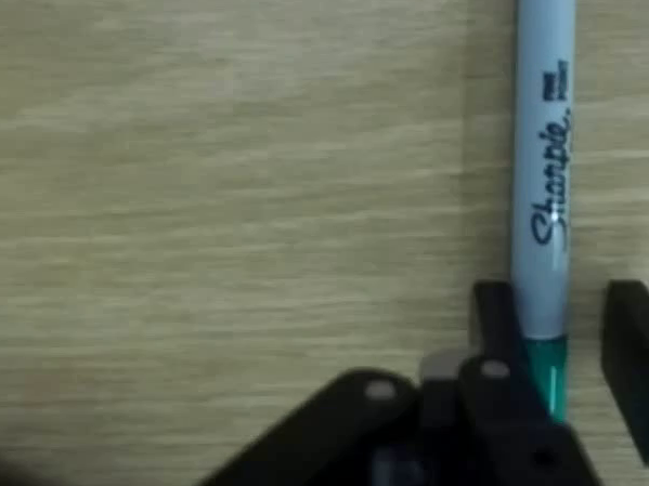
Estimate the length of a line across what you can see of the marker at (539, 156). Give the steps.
Actual size ≈ 1.2 cm
Endpoints: (513, 156), (571, 158)
Apparent size = √((571 - 513)² + (158 - 156)²) = 58 px
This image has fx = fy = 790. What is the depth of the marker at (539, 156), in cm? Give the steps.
Distance from the camera = focal length · actual size / apparent size = 790 · 1.2 / 58 = 16.3 cm
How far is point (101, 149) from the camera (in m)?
0.171
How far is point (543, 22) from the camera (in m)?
0.156
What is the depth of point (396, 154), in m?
0.169
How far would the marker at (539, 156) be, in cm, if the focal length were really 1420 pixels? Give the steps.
Distance from the camera = focal length · actual size / apparent size = 1420 · 1.2 / 58 = 29.4 cm
